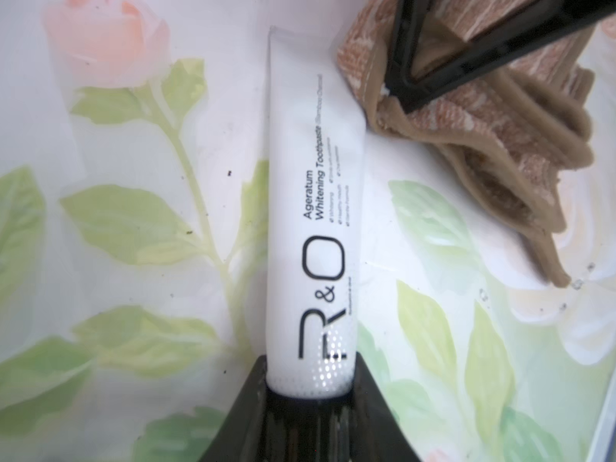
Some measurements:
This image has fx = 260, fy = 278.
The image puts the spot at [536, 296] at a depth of 13 cm.
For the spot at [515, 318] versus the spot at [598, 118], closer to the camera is the spot at [515, 318].
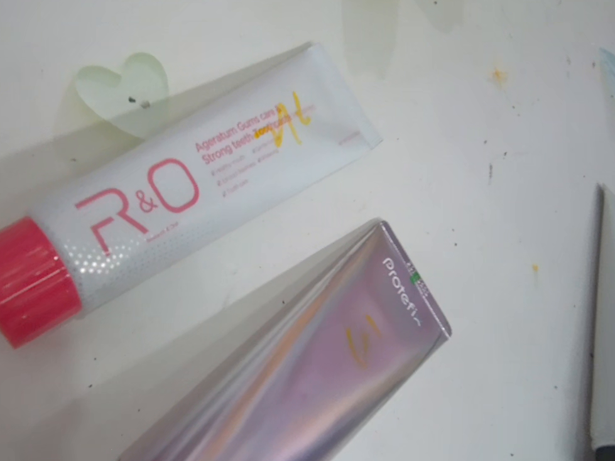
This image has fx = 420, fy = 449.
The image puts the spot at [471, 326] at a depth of 20 cm.
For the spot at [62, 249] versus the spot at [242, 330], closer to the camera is the spot at [62, 249].
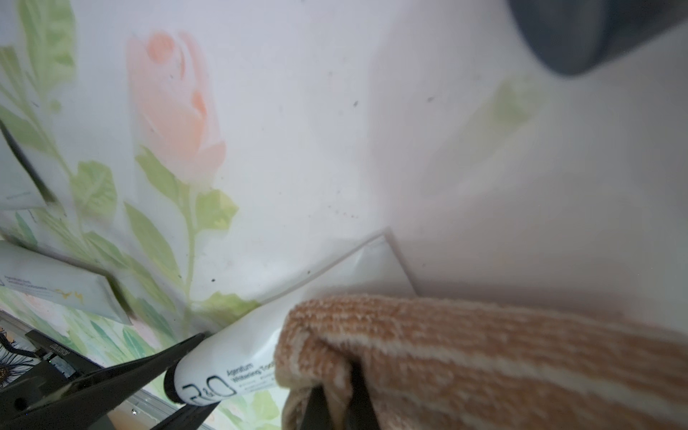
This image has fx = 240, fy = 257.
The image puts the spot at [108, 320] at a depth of 23 cm.
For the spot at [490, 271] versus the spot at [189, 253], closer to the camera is the spot at [490, 271].
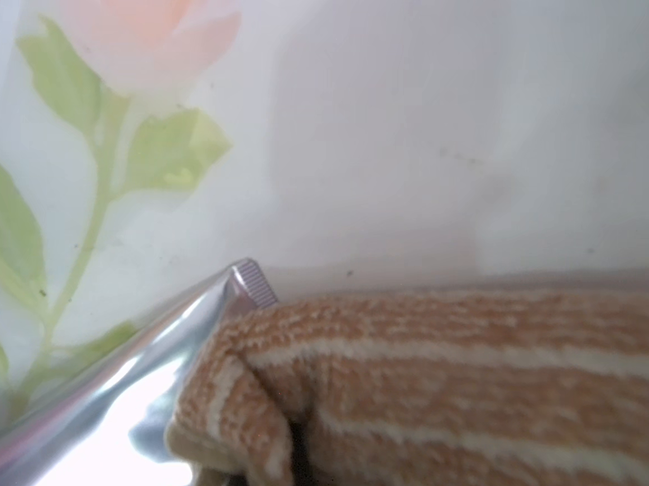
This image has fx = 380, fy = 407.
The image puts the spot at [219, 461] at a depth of 8 cm.
